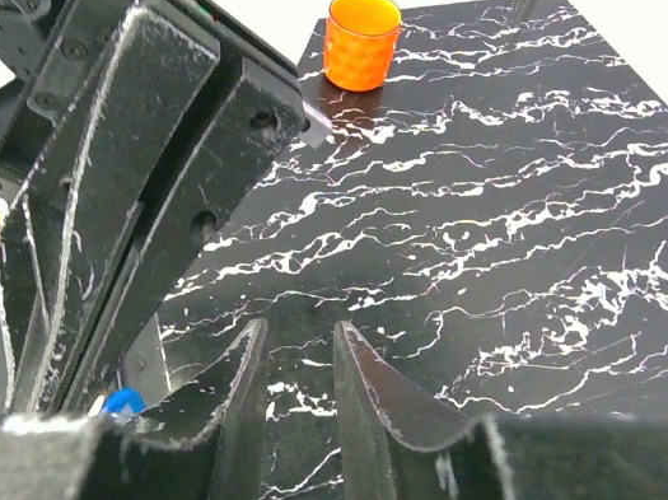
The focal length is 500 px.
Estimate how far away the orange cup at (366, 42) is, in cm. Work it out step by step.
True size ≈ 8.1 cm
Edge pixels: (326, 36), (394, 47)
Size in pixels = √((394 − 326)² + (47 − 36)²) = 69 px
Distance from the camera = focal length × true size / size in pixels = 500 × 8.1 / 69 = 58.7 cm
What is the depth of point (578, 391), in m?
0.45
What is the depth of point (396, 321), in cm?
47.0
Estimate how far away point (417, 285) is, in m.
0.49
